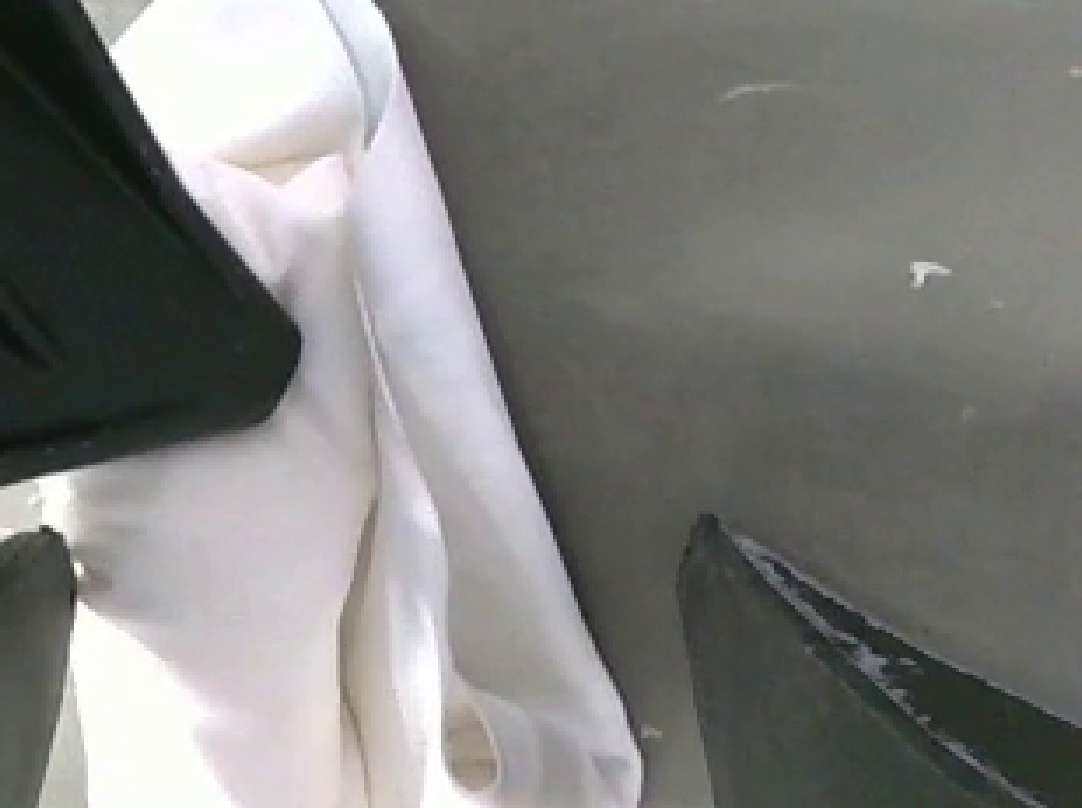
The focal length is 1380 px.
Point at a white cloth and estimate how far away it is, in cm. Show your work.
Pixel: (330, 645)
Edges: (58, 502), (488, 353)
Span in pixels = √((488 − 58)² + (502 − 353)²) = 455 px
Actual span ≈ 5.2 cm
Distance = focal length × actual span / span in pixels = 1380 × 5.2 / 455 = 15.8 cm
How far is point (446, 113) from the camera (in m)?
0.153
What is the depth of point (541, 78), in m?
0.146
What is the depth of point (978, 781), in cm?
8.3
